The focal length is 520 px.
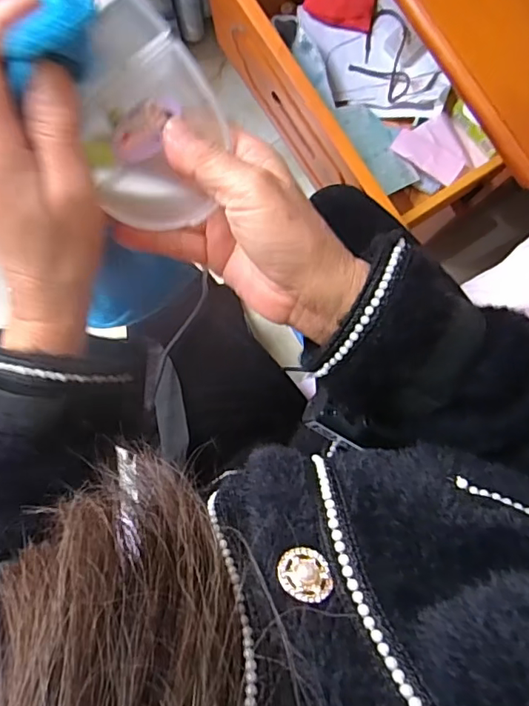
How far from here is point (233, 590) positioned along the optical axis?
20.3 cm

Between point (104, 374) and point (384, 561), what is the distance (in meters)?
0.161

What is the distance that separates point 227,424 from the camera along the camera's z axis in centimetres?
46.8

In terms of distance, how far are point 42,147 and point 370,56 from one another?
2.281 ft

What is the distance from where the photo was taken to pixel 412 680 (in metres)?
0.165

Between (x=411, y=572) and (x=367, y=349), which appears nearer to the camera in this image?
(x=411, y=572)

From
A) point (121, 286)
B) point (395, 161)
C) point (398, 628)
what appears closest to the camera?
point (398, 628)

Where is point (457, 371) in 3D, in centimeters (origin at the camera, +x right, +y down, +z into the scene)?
(9.2, 0.9, 25.9)

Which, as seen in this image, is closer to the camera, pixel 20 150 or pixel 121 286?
pixel 20 150

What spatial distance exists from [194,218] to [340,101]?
2.014ft

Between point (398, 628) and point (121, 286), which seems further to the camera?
point (121, 286)

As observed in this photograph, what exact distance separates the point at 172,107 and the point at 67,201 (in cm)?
7.5

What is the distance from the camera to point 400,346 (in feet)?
0.832

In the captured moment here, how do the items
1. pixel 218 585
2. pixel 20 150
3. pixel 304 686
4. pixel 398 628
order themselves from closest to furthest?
pixel 304 686, pixel 398 628, pixel 218 585, pixel 20 150

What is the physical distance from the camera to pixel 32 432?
252mm

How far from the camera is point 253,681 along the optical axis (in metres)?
0.169

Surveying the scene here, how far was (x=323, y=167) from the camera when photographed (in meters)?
0.704

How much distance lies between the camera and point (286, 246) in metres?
0.243

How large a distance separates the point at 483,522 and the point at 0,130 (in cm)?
24.9

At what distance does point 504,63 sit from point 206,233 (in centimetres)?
47.7

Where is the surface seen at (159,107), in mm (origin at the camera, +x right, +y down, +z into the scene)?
(-52, -121, 260)

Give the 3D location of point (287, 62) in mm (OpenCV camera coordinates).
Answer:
(25, -335, 621)

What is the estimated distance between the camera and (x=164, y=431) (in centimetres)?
46.8
